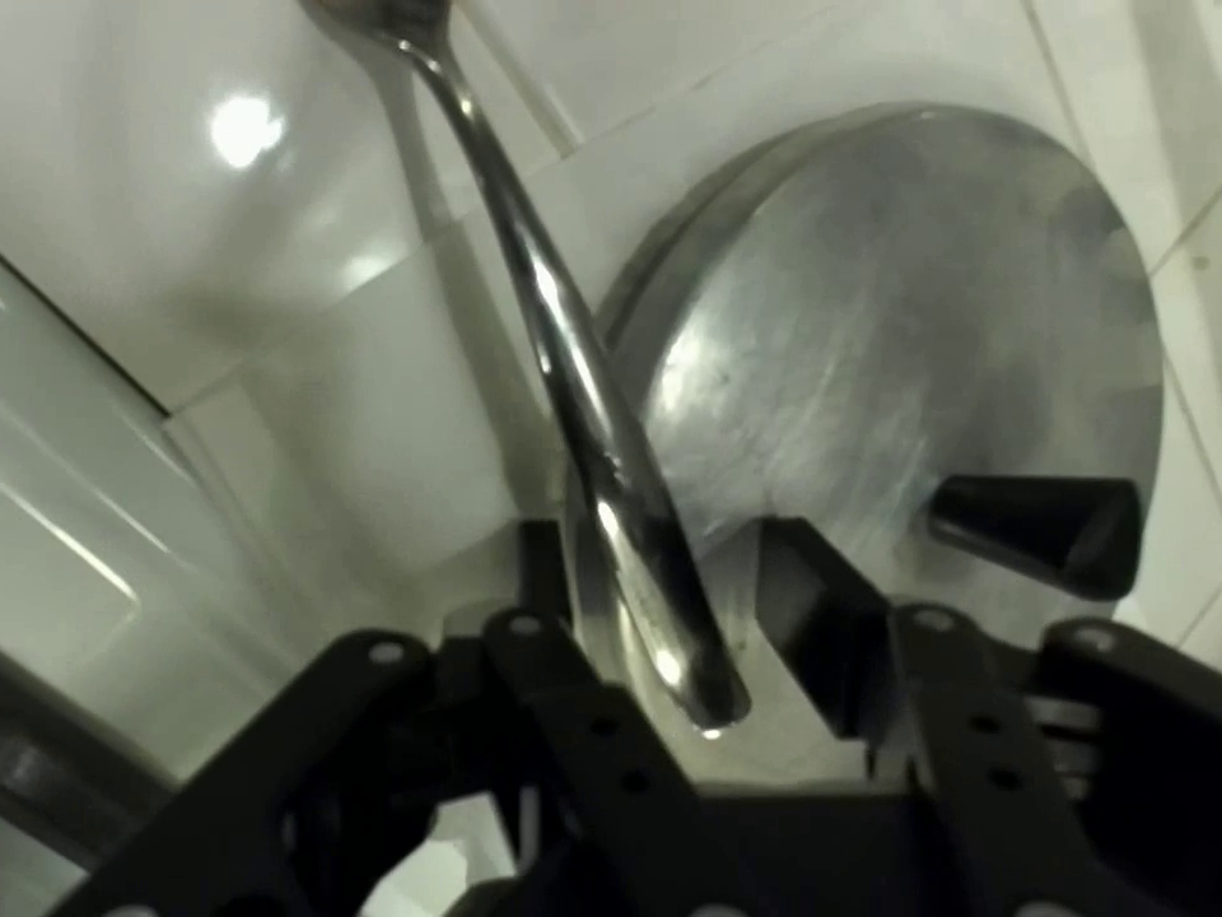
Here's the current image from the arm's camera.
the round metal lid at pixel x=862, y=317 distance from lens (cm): 17.2
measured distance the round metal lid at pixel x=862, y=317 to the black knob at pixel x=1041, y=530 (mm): 50
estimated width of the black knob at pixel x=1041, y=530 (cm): 1.9
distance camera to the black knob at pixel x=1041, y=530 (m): 0.169
